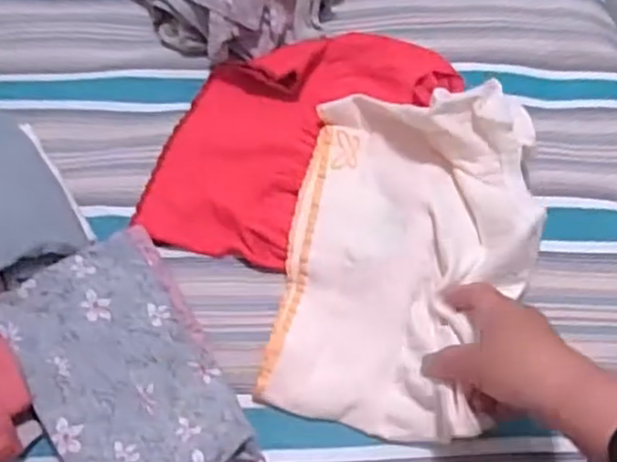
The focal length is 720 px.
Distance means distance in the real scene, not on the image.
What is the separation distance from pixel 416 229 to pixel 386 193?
4.4 cm

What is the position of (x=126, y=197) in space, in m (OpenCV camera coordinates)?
(-0.156, -0.029, 0.629)

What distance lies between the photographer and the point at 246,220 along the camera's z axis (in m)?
0.589

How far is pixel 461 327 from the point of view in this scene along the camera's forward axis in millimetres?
512

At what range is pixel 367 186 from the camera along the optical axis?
595mm

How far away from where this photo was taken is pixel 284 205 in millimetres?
594

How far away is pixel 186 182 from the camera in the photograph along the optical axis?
1.993 ft

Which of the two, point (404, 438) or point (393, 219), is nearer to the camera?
point (404, 438)

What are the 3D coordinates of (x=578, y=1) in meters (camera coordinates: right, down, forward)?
(0.294, -0.250, 0.777)

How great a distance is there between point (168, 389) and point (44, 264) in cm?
13.4

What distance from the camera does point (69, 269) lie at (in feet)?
1.743

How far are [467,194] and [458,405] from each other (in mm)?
188

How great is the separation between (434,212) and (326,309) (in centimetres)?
11.4

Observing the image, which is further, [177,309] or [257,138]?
[257,138]

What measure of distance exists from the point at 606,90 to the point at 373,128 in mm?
255

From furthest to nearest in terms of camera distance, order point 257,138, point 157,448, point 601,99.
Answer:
point 601,99 > point 257,138 > point 157,448

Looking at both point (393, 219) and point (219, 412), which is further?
point (393, 219)

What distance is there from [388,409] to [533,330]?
0.404 feet

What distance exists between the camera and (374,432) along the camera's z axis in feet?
1.656

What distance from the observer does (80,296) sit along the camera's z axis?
20.55 inches

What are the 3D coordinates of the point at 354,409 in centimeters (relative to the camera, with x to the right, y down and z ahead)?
(3.3, 12.7, 51.3)

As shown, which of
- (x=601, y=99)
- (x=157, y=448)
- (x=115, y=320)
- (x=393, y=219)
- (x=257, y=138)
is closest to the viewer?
(x=157, y=448)

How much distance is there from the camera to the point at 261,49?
0.710 meters
